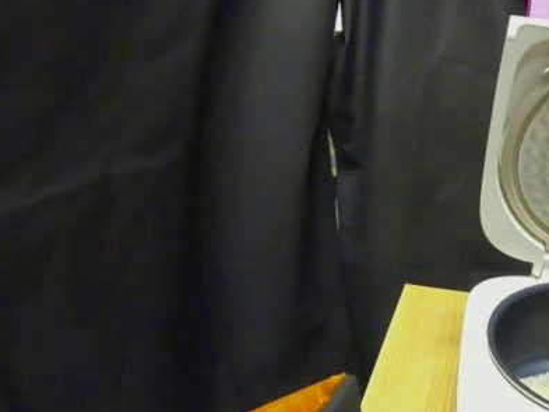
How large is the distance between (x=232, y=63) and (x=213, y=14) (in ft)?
0.26

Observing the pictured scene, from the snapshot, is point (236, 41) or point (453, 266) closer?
point (236, 41)

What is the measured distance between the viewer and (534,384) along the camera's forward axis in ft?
1.03

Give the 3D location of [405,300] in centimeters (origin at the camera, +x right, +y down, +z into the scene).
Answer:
(17.4, 15.0, 58.5)

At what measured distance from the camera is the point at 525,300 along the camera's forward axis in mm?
301

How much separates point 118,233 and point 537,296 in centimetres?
42.4

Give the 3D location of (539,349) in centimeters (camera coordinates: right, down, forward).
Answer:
(22.2, 15.2, 32.5)

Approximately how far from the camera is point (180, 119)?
512mm

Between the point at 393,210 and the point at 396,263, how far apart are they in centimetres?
10.2

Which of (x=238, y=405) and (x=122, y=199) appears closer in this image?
(x=122, y=199)

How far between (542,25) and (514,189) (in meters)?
0.15

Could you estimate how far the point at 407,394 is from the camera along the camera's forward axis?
0.40 meters

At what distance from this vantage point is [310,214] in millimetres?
695

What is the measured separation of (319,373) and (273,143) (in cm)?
47.5

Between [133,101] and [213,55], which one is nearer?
[133,101]

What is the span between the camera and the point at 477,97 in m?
0.60

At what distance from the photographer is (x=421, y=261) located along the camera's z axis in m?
0.69

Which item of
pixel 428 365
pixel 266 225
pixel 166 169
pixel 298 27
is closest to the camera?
pixel 428 365

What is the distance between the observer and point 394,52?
23.82 inches

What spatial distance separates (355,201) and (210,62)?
33.6 cm

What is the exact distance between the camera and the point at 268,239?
64.8 cm

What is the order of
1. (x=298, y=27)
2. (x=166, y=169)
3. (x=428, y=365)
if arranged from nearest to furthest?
(x=428, y=365) → (x=166, y=169) → (x=298, y=27)

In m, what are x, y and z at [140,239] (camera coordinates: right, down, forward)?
(-0.161, 0.043, 0.508)
